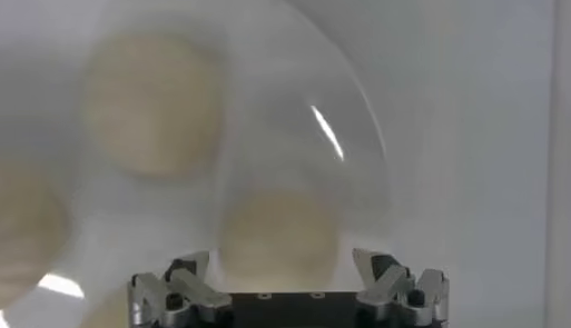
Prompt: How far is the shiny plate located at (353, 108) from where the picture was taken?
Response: About 25.7 cm.

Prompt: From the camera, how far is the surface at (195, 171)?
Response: It's about 22.6 cm away.

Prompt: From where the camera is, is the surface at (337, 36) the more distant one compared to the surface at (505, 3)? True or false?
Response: false

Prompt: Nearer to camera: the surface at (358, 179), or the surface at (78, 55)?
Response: The surface at (78, 55) is in front.

